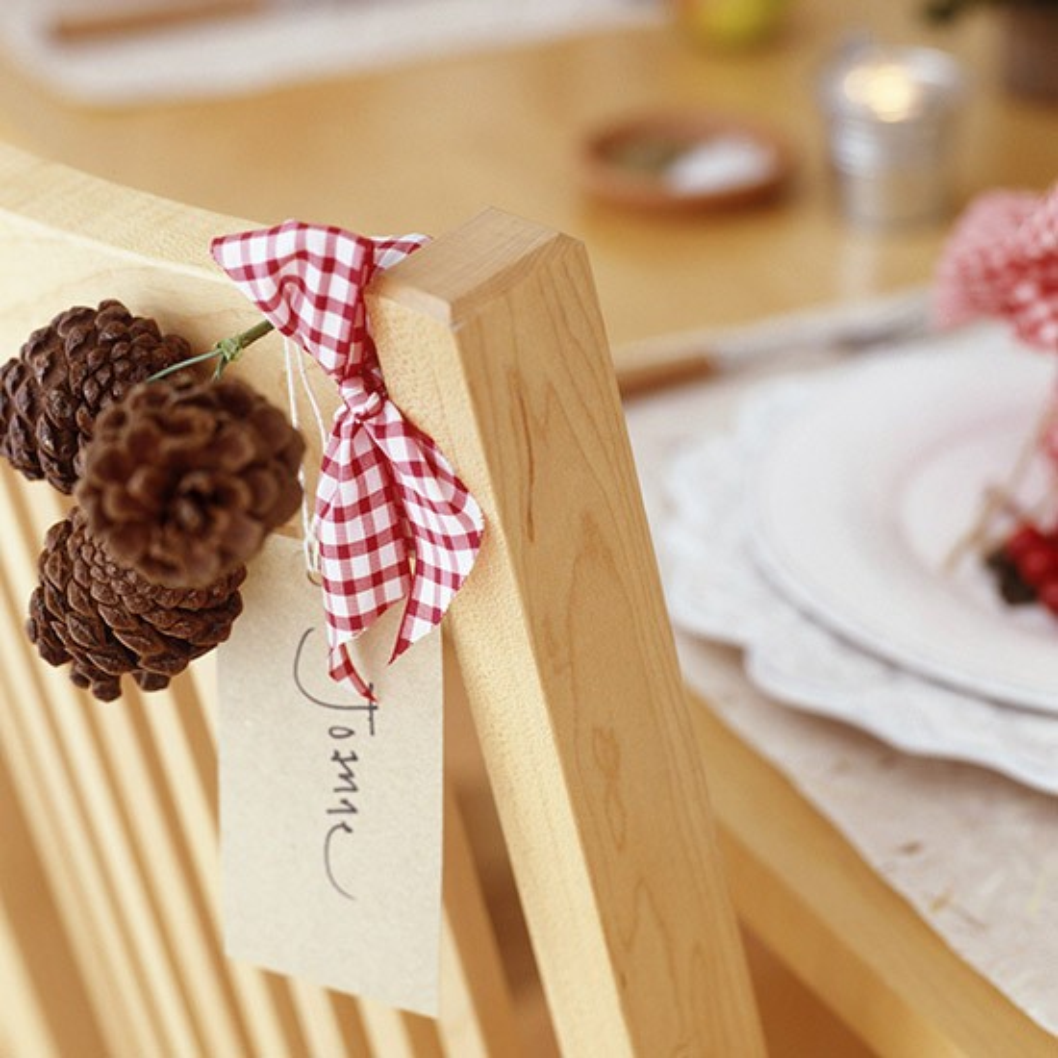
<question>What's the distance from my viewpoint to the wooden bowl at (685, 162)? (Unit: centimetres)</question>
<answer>147 centimetres</answer>
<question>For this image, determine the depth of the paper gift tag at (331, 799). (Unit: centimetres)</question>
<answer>63 centimetres</answer>
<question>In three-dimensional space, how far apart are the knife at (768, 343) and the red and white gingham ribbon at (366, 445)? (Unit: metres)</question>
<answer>0.62 metres</answer>
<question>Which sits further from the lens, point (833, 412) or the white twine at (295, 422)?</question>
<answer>point (833, 412)</answer>
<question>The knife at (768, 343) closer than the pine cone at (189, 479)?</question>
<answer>no</answer>
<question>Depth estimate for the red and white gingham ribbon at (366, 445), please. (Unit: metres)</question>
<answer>0.56 metres</answer>
